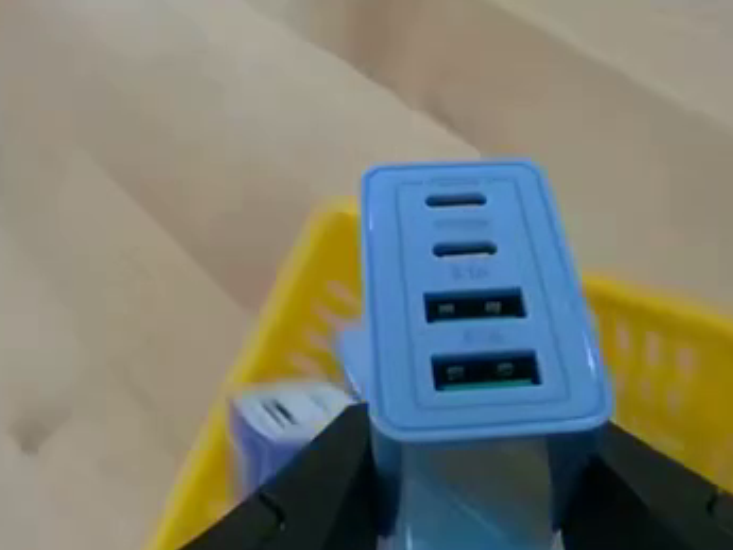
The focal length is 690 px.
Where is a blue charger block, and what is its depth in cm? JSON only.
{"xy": [489, 398], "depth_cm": 8.0}
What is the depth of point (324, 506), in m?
0.07
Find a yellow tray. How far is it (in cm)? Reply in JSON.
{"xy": [702, 368], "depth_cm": 14.4}
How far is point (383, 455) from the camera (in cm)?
8.1
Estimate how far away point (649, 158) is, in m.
0.21
